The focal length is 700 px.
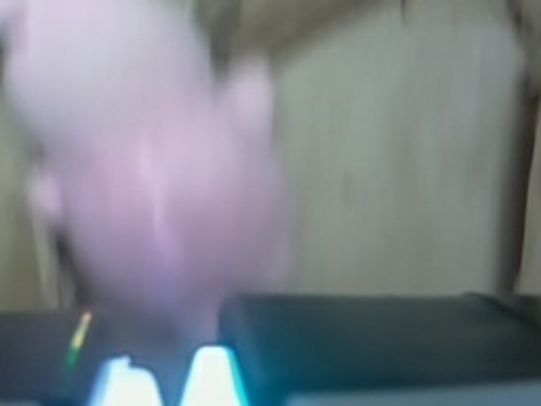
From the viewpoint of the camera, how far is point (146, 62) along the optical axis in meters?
0.119

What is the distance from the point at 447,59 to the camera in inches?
6.45

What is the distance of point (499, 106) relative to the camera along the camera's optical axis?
6.57 inches

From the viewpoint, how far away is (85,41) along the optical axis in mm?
115

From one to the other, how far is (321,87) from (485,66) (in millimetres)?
38

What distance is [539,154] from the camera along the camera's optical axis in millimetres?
164

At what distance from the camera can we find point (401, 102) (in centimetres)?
16.4

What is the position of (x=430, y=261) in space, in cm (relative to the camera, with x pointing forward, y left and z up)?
(17.0, -3.6, -1.3)

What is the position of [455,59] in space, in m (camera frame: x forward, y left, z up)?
(0.164, -0.042, 0.032)

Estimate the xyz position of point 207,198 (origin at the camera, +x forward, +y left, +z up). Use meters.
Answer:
(0.128, 0.011, 0.001)

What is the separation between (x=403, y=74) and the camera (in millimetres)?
163

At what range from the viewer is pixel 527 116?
6.61 inches

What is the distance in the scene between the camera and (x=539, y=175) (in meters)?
0.164
